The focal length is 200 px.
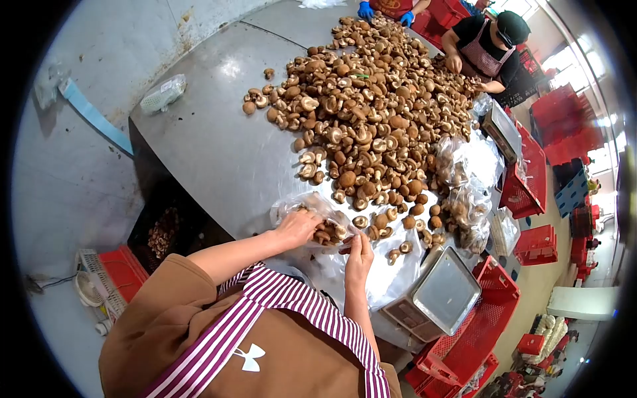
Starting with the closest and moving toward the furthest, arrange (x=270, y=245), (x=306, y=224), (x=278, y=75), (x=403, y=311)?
1. (x=270, y=245)
2. (x=306, y=224)
3. (x=403, y=311)
4. (x=278, y=75)

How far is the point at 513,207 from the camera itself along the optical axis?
991 millimetres

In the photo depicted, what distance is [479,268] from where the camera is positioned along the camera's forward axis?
0.718 meters

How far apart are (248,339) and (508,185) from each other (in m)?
1.429

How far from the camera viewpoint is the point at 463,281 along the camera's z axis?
1.963 feet

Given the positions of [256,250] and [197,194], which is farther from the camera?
[197,194]

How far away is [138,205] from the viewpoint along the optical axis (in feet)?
3.145

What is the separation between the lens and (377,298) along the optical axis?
0.605 m

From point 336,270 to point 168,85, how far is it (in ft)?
3.129

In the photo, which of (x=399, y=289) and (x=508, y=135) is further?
(x=508, y=135)

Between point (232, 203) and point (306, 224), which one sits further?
point (232, 203)

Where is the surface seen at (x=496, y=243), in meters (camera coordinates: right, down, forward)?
(1.848, 0.485, 1.550)

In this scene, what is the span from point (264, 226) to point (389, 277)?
463 mm

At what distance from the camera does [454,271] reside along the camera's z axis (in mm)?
595

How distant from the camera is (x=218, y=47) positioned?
71.2 centimetres

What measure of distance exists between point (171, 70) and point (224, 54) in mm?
322

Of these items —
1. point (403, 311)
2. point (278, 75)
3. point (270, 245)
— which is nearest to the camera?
point (270, 245)

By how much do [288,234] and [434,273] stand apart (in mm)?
504

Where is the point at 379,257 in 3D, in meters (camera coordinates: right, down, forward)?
(0.188, 0.200, 0.651)

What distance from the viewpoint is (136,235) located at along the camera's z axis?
100.8cm

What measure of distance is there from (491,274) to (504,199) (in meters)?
0.571

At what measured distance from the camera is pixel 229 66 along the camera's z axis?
69.9cm

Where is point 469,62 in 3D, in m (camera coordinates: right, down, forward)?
(0.931, -0.865, 0.817)
